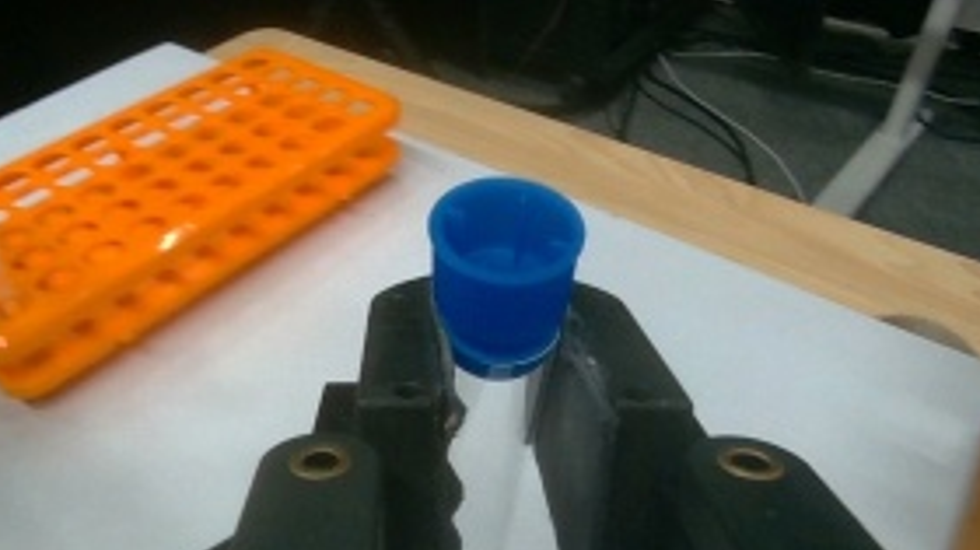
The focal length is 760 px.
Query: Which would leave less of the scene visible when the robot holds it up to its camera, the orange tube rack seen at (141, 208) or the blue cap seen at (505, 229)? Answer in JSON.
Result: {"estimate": "the orange tube rack"}
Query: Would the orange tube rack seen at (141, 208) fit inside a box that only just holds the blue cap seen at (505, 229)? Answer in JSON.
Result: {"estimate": "no"}
